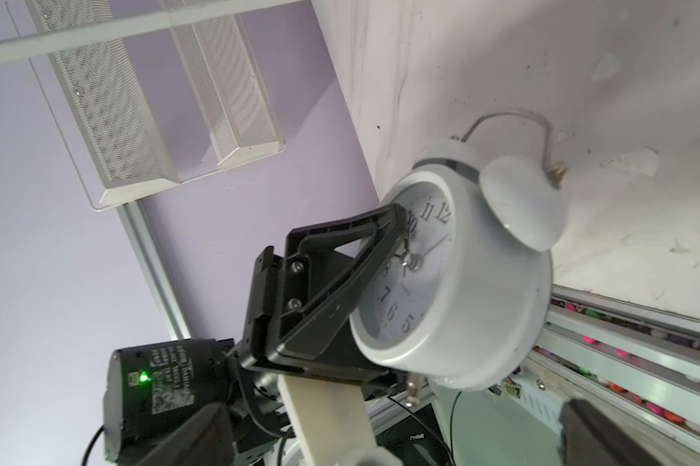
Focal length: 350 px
The white twin-bell clock at pixel (471, 330) is located 4.0 cm from the end effector's fingertips.
Projected onto the approach axis, the distance from the fingertips to the black motor at pixel (128, 418) comes to 5.4 cm.
Laterally, the black motor at pixel (128, 418) lies away from the gripper tips by 13.7 cm left.
Compared with the fingertips, the sticker at pixel (171, 370) sits off to the side by 12.7 cm left.
